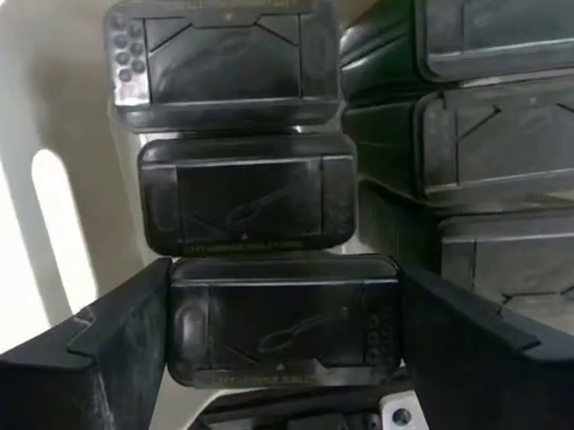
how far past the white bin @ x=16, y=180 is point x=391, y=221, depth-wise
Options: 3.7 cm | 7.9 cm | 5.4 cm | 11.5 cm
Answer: 3.7 cm
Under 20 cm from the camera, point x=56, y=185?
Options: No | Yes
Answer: Yes
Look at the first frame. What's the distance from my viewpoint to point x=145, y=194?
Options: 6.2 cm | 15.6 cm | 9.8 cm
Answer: 9.8 cm
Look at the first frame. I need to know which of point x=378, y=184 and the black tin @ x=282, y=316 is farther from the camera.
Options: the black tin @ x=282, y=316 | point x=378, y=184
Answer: point x=378, y=184
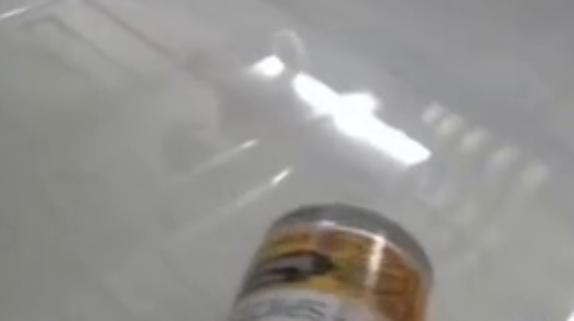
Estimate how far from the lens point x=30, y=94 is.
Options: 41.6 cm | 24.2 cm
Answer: 24.2 cm
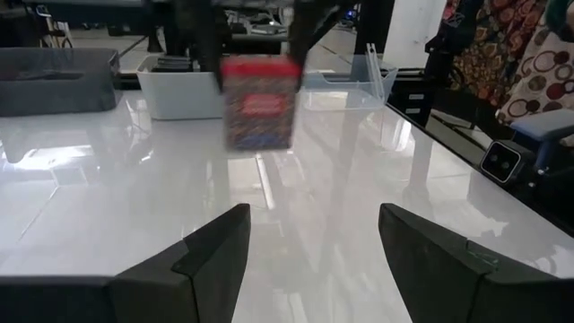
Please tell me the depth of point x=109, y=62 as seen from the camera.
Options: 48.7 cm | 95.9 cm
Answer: 48.7 cm
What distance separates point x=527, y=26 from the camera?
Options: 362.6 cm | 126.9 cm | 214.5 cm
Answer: 214.5 cm
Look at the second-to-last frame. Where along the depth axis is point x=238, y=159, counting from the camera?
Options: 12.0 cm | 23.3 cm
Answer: 23.3 cm
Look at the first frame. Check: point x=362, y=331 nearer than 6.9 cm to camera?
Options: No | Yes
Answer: No
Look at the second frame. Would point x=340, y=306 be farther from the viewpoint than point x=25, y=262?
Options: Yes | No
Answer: No
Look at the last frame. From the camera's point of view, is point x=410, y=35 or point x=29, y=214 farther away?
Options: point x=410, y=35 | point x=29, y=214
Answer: point x=410, y=35
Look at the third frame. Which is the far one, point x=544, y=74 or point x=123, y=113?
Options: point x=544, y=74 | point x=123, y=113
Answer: point x=544, y=74
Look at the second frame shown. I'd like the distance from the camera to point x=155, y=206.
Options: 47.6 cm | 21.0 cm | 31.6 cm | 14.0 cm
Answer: 21.0 cm
